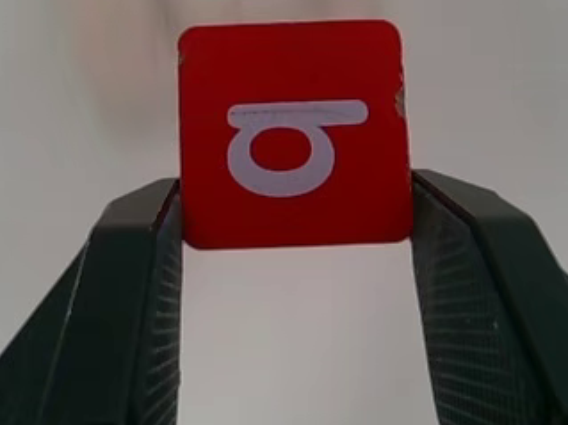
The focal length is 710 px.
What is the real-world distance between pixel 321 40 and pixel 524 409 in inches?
2.32

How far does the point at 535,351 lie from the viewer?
6.3 cm

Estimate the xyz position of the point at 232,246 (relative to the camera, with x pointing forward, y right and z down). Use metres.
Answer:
(0.097, -0.007, 0.004)

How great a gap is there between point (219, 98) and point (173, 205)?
0.018 meters

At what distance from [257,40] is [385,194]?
30mm

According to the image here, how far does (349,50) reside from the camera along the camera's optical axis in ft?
0.333

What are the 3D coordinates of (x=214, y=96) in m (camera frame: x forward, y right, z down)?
(0.101, -0.010, -0.017)

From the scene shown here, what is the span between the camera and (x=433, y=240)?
9.1 centimetres

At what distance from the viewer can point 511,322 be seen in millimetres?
66

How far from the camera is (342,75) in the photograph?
0.100 meters

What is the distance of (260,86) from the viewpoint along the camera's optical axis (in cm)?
10.0

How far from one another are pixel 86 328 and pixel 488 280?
0.127 ft

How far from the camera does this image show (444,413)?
9.1 centimetres

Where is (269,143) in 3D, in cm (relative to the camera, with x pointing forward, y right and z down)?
(9.8, -0.2, -1.0)

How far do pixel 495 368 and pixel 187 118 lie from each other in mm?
54

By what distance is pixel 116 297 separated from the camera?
0.068m

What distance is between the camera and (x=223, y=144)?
99mm
